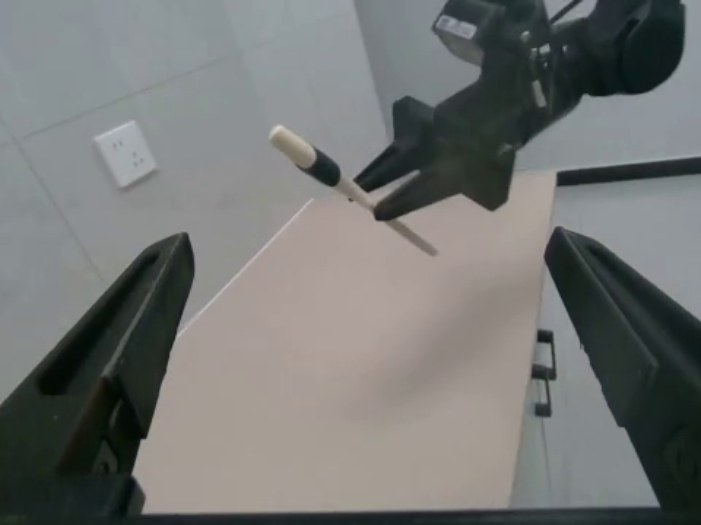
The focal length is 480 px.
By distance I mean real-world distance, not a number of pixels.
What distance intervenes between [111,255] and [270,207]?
44.8 cm

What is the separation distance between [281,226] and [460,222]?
43.3 centimetres

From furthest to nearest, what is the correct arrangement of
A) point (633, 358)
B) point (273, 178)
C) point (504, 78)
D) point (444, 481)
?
point (273, 178)
point (444, 481)
point (504, 78)
point (633, 358)

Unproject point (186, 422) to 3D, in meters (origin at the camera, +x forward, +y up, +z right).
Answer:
(0.694, -0.237, -0.244)

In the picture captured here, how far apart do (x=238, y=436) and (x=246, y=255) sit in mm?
496

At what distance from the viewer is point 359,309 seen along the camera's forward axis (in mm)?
842

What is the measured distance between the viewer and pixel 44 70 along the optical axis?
0.66 metres

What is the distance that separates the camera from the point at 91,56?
728 millimetres

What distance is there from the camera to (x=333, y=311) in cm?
86.1

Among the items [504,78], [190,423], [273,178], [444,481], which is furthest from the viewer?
[273,178]

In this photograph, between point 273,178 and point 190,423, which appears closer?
point 190,423

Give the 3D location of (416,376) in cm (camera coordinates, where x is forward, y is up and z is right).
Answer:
(64.8, -15.6, 9.0)

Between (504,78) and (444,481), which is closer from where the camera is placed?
(504,78)

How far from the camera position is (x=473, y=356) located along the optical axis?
0.66m

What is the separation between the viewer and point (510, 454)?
19.85 inches

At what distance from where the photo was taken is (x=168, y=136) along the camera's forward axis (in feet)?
2.82

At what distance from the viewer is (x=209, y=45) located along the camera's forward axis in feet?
3.14

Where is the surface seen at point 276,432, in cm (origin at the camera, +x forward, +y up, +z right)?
(62.2, -22.5, -9.7)

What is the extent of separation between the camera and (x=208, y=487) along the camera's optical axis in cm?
56.7

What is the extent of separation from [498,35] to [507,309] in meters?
0.48

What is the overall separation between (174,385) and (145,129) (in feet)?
1.46

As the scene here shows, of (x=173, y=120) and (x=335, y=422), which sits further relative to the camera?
(x=173, y=120)

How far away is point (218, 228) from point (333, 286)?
26.8cm
